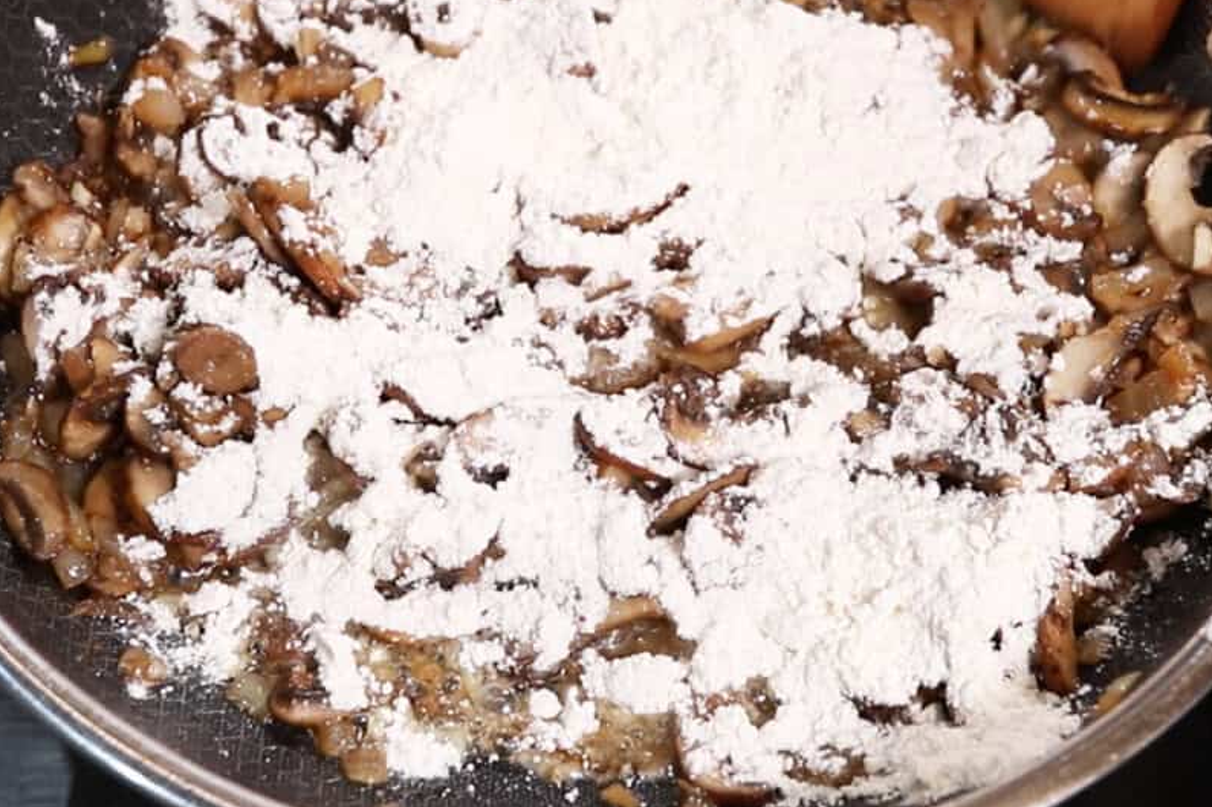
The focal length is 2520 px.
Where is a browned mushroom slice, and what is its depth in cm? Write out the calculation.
Location: (1185, 213)
Edges: (1169, 142), (1209, 274)
Span in the image = √((1209 − 1169)² + (274 − 142)²) = 138 px
Real span ≈ 2.8 cm
Distance from the camera = focal length × real span ÷ span in the image = 2520 × 2.8 ÷ 138 = 51.1 cm
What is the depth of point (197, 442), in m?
0.487
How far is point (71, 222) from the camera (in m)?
0.514
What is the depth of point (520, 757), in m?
0.470
